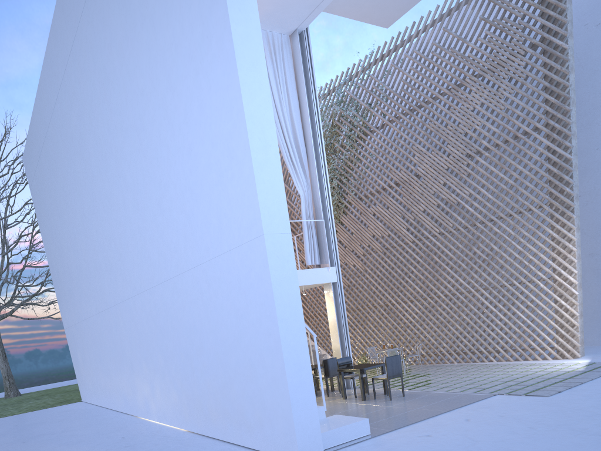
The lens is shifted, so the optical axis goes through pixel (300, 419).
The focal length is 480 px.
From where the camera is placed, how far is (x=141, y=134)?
12.8 ft

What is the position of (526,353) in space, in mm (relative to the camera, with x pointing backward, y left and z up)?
(-6372, -2985, 870)

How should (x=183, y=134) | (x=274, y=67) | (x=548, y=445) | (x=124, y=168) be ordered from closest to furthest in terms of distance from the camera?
(x=548, y=445) < (x=183, y=134) < (x=124, y=168) < (x=274, y=67)

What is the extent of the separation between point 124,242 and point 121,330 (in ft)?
3.91

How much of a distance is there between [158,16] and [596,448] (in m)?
3.81

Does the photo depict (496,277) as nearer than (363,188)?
Yes

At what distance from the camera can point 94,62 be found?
4.40 metres

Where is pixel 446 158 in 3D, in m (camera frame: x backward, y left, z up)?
(-5.88, -1.78, 3.18)

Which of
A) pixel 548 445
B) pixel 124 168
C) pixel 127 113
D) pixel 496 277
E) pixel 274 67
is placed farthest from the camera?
pixel 496 277

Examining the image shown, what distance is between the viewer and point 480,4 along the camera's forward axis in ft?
17.2

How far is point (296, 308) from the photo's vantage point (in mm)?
2943

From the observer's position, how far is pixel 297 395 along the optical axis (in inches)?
118

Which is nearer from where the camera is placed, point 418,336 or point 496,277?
point 496,277

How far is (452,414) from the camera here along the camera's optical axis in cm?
372

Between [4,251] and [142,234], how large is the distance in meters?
11.7

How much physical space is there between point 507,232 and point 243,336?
16.8ft

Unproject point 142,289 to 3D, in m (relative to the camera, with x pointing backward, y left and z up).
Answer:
(-4.79, 1.57, 1.30)

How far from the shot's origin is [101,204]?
17.2ft

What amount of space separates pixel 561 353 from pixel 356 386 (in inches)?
92.2

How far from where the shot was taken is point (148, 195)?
408 centimetres

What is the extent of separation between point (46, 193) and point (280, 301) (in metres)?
6.60

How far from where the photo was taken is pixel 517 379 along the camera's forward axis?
4639mm
